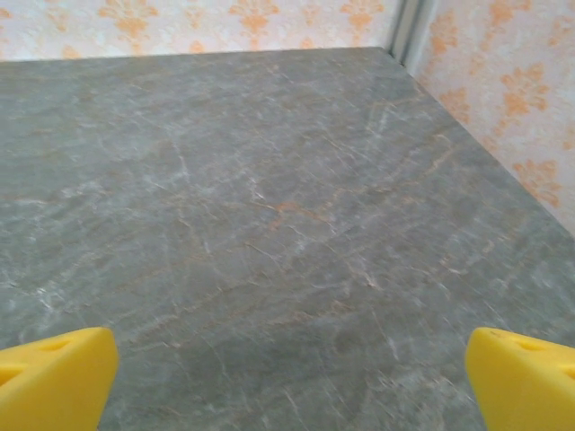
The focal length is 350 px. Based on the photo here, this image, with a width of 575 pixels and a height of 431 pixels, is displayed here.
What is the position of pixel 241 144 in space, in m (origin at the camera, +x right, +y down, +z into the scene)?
(-0.043, -0.059, 0.302)

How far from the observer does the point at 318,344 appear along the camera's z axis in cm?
19.0

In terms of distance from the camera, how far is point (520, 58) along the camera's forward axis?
338mm

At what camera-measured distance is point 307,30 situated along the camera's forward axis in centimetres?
45.5

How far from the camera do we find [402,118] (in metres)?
0.352

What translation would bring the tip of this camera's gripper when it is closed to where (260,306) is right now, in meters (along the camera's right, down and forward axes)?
(-0.018, 0.019, 0.109)

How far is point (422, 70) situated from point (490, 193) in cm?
26.0

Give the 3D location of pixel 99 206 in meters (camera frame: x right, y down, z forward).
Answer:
(-0.133, -0.004, 0.242)

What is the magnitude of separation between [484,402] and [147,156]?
0.270 m

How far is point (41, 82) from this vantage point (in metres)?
0.343

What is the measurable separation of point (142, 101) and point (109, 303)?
21.4 cm

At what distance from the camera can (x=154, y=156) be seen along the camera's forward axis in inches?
11.10

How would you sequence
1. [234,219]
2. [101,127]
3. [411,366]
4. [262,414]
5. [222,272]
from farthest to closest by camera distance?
[101,127], [234,219], [222,272], [411,366], [262,414]

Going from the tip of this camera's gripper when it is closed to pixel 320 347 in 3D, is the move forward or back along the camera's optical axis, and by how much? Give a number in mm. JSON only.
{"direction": "forward", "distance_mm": 95}

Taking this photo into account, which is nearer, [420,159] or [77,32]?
[420,159]

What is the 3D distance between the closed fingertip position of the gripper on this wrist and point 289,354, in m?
0.100

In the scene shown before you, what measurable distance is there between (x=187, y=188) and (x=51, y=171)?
0.103m

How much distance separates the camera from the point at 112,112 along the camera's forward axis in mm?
319

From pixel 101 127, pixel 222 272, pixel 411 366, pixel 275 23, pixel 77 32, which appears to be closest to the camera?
pixel 411 366

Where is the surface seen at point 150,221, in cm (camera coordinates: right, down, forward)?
(-9.5, 0.6, 23.7)

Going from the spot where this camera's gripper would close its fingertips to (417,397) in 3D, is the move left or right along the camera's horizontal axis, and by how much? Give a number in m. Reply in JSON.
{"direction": "right", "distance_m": 0.063}

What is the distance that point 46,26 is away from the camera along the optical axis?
1.225 ft

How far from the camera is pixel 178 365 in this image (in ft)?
0.578

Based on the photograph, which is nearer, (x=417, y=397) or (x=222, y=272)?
(x=417, y=397)

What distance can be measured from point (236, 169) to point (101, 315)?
141 millimetres

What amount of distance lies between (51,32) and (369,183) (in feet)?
1.245

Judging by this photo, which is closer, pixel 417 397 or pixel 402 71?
pixel 417 397
